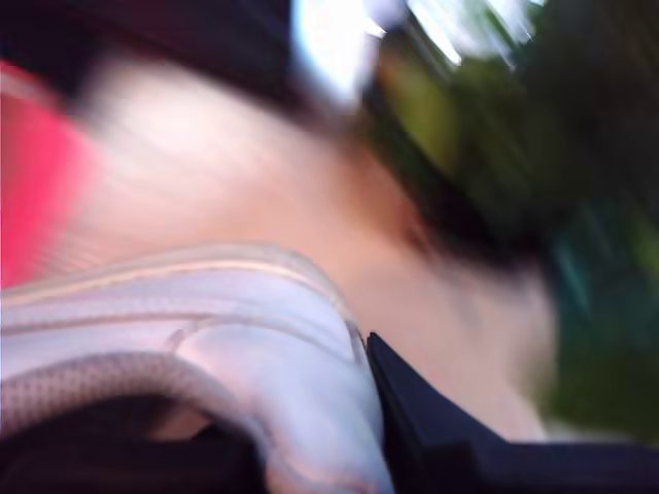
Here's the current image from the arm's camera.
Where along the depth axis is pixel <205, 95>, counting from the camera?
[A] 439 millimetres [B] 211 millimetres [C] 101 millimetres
[A] 439 millimetres
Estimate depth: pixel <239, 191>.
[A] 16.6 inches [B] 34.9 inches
[A] 16.6 inches
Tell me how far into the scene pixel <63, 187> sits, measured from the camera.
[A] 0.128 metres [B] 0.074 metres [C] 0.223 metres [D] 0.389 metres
[D] 0.389 metres
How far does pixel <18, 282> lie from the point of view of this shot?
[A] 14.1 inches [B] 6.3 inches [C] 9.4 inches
[A] 14.1 inches
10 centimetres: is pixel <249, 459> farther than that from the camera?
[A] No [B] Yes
[A] No
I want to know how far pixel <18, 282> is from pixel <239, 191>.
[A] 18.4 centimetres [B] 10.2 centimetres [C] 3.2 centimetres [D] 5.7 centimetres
[A] 18.4 centimetres
